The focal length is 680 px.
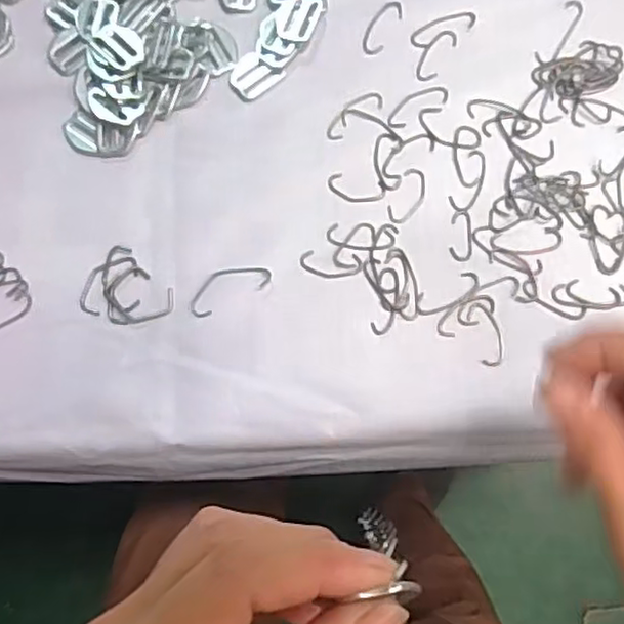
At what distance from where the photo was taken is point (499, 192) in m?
0.372

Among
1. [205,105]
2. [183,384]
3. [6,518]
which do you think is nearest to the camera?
[183,384]

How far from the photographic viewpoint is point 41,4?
0.408 metres

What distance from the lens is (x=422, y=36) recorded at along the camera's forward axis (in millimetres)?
395

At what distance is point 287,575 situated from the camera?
0.175 meters

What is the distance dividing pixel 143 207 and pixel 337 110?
0.123m

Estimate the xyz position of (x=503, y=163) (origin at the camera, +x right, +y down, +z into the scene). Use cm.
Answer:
(10.6, -8.2, 37.6)

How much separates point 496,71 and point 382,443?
220 millimetres

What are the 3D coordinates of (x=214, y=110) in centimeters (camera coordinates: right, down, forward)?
(-5.6, -11.7, 39.0)

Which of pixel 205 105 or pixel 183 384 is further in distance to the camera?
pixel 205 105

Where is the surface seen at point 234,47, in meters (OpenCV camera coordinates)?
(-0.046, -0.156, 0.396)

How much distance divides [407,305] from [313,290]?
5.0 centimetres

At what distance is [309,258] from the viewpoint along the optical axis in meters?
0.367

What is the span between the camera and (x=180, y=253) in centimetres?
37.0

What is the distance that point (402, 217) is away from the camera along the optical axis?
1.218 ft

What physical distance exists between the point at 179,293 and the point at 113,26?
0.166m

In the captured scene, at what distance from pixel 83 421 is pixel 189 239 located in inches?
4.33

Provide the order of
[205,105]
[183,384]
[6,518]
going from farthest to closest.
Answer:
[6,518]
[205,105]
[183,384]

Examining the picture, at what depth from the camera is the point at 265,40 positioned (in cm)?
39.7

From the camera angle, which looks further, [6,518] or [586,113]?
[6,518]

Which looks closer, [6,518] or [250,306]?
[250,306]

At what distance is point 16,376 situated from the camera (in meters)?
0.362

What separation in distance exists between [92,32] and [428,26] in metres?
0.197
